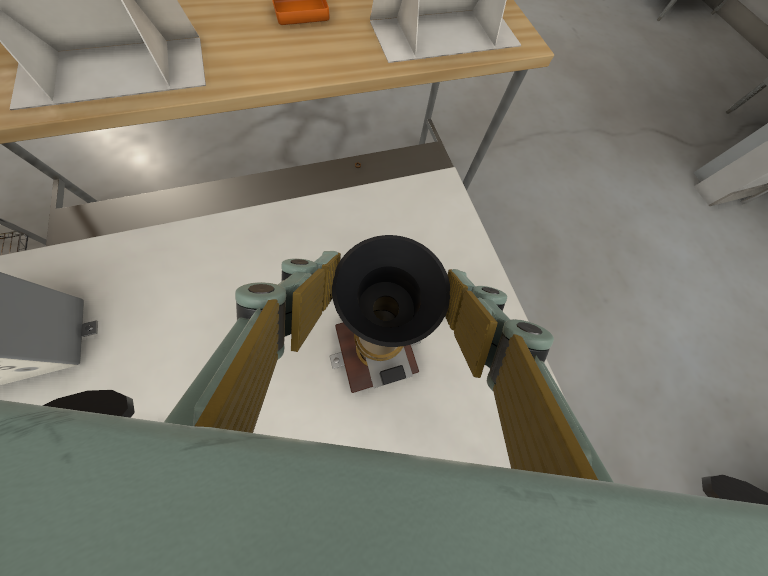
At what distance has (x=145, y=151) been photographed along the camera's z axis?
165.4 cm

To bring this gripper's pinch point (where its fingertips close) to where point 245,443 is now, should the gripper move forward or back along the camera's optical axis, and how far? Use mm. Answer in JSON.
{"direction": "back", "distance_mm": 171}

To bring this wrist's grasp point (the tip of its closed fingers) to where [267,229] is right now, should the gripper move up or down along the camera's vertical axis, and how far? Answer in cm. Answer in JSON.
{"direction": "up", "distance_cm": 12.1}

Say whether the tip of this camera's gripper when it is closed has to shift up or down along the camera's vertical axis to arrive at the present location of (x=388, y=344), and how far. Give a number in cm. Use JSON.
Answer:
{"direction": "down", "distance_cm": 3.7}

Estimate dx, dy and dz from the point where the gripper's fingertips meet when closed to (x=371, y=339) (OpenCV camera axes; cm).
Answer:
(-1.4, 3.3, -1.3)

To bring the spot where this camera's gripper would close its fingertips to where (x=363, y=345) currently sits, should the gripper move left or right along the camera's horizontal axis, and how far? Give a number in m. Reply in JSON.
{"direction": "left", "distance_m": 0.031}

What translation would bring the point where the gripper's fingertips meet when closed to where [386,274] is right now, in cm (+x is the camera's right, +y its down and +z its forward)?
(-0.3, -1.3, 4.5)

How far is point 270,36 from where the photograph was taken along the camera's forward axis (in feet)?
2.57

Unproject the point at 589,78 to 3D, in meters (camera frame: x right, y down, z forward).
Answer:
(1.595, -1.626, 2.163)

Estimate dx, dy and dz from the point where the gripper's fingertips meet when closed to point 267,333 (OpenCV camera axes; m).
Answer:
(-0.048, 0.015, -0.099)

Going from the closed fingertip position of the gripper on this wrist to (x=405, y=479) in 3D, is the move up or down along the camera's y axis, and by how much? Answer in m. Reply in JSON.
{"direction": "down", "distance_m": 0.018}

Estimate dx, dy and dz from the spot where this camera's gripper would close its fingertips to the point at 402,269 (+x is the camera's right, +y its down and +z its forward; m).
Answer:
(0.010, -0.017, 0.029)

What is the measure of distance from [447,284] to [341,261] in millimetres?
80

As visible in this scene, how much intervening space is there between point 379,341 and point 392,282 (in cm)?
8.5

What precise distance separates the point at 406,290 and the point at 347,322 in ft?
0.28

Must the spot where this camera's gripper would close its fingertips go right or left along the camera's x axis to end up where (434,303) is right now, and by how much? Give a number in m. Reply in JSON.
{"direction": "right", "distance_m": 0.032}

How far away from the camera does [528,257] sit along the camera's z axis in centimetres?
157.1

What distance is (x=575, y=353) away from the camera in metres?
1.40

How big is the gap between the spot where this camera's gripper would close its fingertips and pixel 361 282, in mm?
36

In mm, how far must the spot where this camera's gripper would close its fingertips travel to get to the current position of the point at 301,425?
363
